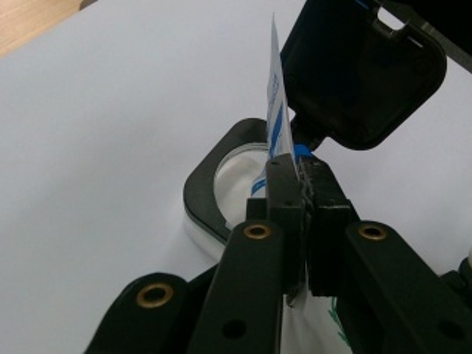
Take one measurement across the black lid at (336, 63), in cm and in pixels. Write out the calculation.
Physical span ≈ 7.3 cm
Endpoints: (289, 38), (418, 106)
Span in the image = √((418 - 289)² + (106 - 38)²) = 146 px
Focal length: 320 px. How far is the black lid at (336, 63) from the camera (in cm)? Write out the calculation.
Distance from the camera = focal length · physical span / span in the image = 320 · 7.3 / 146 = 16.0 cm
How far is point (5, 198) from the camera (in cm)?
22.2
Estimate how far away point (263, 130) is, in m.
0.191
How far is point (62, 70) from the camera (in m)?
0.264
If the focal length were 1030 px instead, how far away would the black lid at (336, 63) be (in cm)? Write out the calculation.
Distance from the camera = focal length · physical span / span in the image = 1030 · 7.3 / 146 = 51.5 cm
